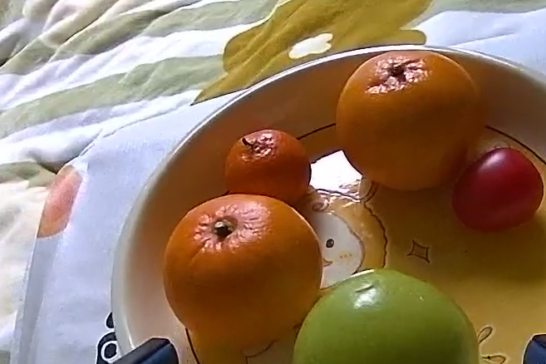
In real life, the one that is shorter in length out of the red tomato at pixel <499, 189> and the green apple is the red tomato.
If the green apple were picked up and set down at the red tomato at pixel <499, 189>, it would have traveled across the image to the right.
Horizontal move in the image needed to bring the small mandarin to the red tomato at pixel <499, 189>: right.
Along the image's vertical axis, the small mandarin is displaced from the green apple in this direction: up.
Pushing the green apple to the small mandarin moves it, in depth from the camera, farther
Along the image's vertical axis, the green apple is displaced from the red tomato at pixel <499, 189> in this direction: down.
